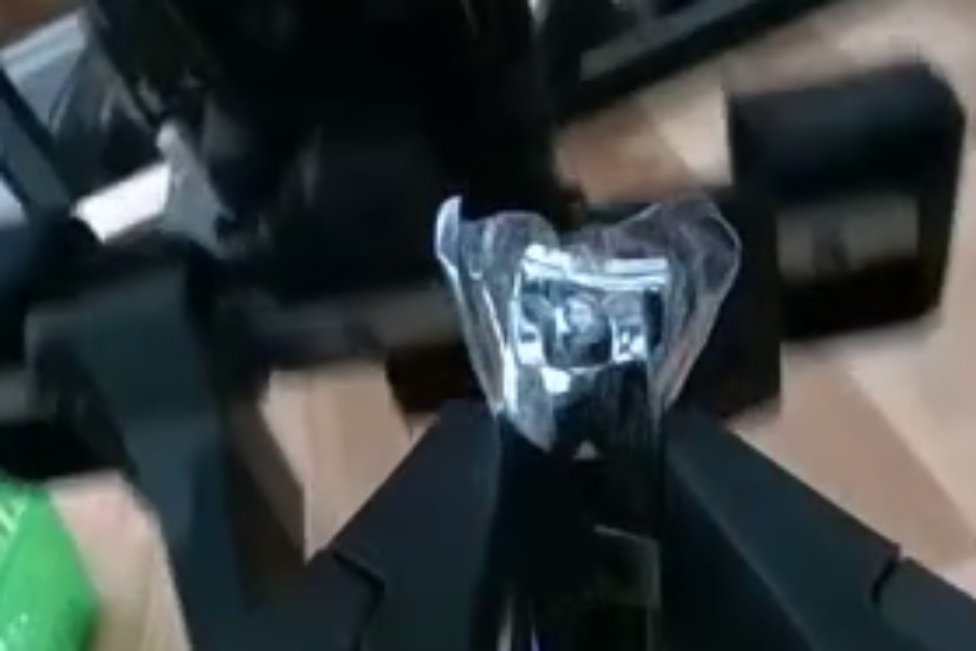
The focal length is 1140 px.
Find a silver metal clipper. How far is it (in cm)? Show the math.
Position in the image: (571, 316)
Opposite edges: (587, 229), (587, 449)
Size in the image = 449 - 229 = 220 px
Physical size: about 2.1 cm
Distance from the camera = focal length * physical size / size in the image = 1140 * 2.1 / 220 = 10.9 cm
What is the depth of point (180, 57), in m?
0.178
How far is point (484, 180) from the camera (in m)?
0.193
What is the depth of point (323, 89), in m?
0.184
